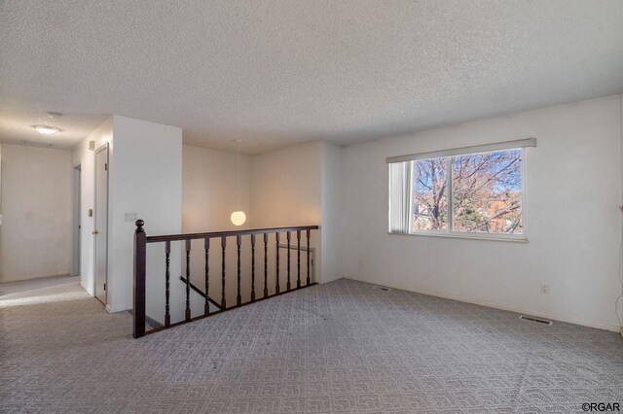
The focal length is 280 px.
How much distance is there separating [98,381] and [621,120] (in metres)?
5.36

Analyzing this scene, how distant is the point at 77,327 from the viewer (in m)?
3.08

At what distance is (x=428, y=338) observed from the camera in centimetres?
282

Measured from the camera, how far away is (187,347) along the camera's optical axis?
2.61 meters

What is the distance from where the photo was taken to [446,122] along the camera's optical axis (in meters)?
3.95

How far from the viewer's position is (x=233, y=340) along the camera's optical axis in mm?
2746

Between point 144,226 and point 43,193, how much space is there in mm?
3287

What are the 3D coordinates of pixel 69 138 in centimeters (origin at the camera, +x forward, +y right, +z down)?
(472, -404, -115)

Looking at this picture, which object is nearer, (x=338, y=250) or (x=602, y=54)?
(x=602, y=54)

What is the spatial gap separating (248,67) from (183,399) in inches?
101

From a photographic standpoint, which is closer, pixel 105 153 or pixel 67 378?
pixel 67 378

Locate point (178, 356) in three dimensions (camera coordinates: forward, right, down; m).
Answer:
(2.46, -1.15, 1.30)

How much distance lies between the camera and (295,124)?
4043mm

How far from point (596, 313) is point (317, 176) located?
3.93 metres

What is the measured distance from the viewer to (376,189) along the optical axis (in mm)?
4926

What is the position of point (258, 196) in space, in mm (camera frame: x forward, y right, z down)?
(6199, -1162, -224)

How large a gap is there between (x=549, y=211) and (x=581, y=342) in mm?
1418

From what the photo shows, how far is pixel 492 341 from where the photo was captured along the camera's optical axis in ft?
9.04

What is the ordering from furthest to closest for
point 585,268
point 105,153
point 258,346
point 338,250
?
point 338,250 → point 105,153 → point 585,268 → point 258,346

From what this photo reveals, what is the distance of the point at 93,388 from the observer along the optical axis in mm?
2029

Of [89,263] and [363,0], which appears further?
[89,263]

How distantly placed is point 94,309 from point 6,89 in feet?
8.68

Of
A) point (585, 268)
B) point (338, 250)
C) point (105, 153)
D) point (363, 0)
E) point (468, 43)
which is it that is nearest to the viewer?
point (363, 0)
